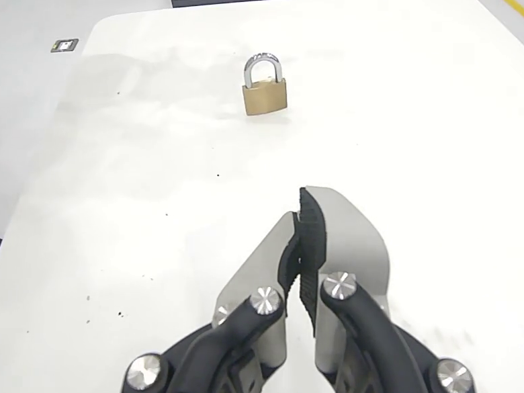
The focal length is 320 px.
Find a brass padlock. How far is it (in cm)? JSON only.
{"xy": [264, 96], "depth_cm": 33.4}
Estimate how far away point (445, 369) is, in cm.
7.1
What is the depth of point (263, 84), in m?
0.33
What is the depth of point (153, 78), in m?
0.40
